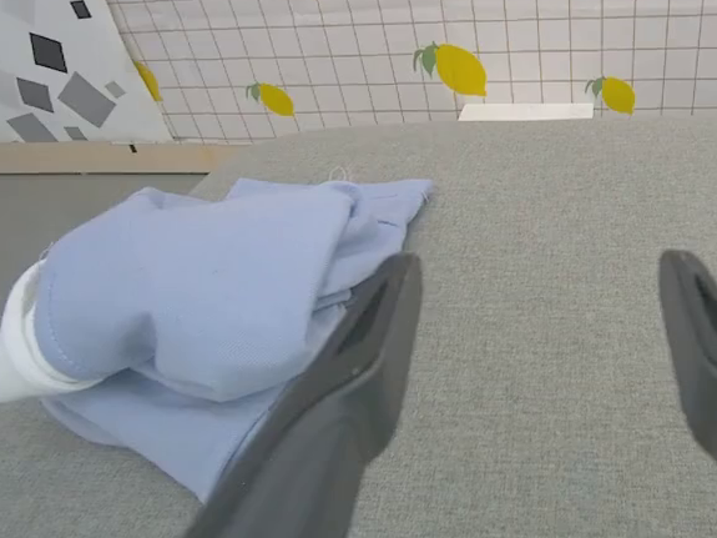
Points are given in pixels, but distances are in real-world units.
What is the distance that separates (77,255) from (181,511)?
4.43 inches

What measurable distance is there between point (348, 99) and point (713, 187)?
0.814 metres

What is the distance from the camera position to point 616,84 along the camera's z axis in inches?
35.36

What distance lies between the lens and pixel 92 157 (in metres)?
1.359

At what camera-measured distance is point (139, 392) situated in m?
0.283

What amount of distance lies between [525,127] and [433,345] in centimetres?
24.4

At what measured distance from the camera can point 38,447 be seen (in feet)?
1.091

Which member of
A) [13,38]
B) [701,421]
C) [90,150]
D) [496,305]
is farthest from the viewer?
[90,150]

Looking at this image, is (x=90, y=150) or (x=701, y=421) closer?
(x=701, y=421)

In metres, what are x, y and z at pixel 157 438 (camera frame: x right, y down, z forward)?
(-0.077, 0.066, 0.271)

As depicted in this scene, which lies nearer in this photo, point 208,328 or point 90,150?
point 208,328

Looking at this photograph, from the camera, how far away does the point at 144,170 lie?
52.71 inches

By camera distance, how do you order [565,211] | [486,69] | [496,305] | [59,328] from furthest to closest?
[486,69], [565,211], [496,305], [59,328]

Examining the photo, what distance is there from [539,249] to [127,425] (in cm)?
21.0

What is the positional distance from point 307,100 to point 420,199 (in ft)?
2.556

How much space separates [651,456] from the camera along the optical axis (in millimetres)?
224

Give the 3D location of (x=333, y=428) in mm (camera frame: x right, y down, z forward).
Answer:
(-3, 19, 77)

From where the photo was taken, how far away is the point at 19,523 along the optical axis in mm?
301

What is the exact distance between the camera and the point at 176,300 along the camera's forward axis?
9.73 inches

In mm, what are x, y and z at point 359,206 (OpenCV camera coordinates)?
(1, -33, 321)

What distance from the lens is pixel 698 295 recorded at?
88mm

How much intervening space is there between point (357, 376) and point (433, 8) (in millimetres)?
943

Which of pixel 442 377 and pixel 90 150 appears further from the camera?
pixel 90 150
